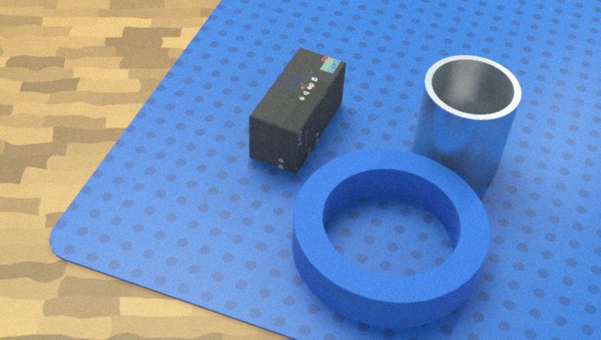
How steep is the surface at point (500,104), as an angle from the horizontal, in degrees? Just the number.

90

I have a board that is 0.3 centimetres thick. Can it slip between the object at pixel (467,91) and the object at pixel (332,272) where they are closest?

Yes.

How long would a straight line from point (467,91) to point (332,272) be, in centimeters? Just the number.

15.7

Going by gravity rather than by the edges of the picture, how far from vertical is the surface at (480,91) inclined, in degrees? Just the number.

0

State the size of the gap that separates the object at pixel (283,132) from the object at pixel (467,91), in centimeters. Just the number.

5.5

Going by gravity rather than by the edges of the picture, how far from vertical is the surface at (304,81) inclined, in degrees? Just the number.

90

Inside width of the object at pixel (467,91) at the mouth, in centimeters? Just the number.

4.8

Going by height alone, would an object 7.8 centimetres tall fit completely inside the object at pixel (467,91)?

No.

